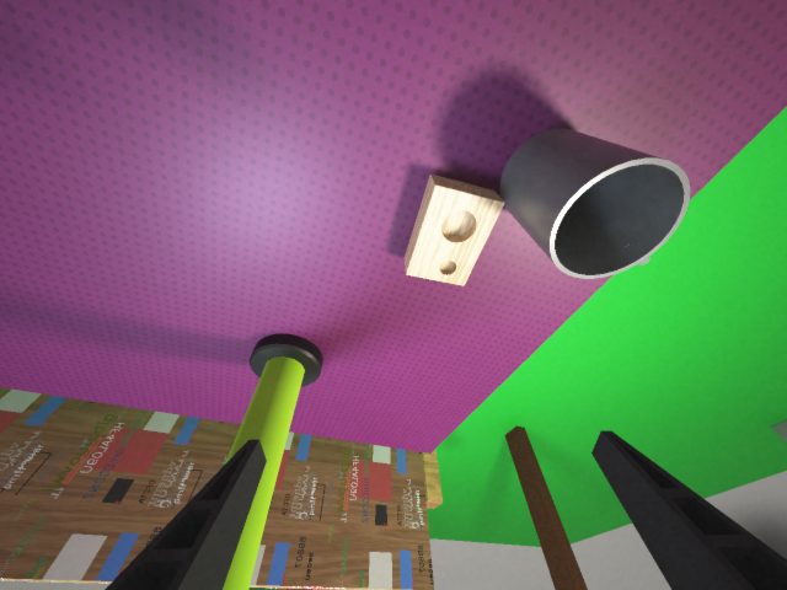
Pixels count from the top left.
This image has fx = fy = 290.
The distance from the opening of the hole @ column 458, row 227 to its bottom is 0.012 m.
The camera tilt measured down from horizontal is 52 degrees.
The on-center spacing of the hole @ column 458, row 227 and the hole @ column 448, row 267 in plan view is 0.041 m.
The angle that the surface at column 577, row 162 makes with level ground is 90 degrees.
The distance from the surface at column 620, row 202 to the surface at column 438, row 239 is 0.135 m.
